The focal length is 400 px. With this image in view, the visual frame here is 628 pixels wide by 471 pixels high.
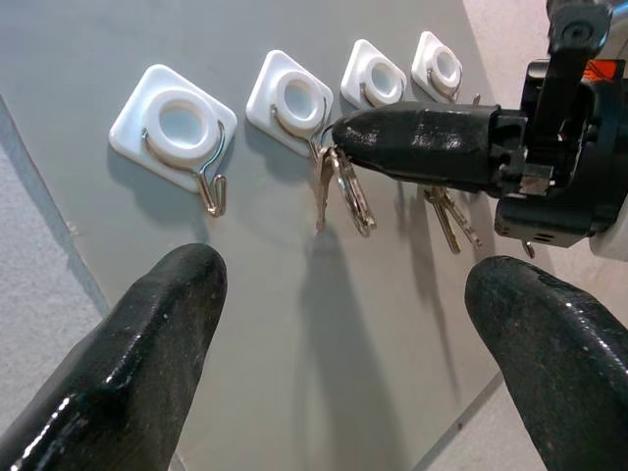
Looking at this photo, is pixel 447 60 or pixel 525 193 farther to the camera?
pixel 447 60

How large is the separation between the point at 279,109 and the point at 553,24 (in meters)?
0.109

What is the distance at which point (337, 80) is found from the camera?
0.699 feet

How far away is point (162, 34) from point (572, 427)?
182 mm

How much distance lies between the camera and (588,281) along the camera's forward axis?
35.4cm

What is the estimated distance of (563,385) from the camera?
0.067m

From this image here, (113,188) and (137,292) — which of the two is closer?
(137,292)

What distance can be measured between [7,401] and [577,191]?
7.75 inches

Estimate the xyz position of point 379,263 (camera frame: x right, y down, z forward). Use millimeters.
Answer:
(33, 16, 215)

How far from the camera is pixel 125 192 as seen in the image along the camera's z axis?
0.147m

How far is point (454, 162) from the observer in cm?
14.7

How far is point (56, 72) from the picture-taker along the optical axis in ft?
0.455

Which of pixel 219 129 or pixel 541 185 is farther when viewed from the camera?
pixel 219 129

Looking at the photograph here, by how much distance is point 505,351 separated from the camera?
84mm

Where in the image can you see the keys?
(353, 197)

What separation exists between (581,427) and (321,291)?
135mm

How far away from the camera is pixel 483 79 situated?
29.7cm

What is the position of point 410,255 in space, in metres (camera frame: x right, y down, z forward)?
(0.053, 0.012, 0.228)
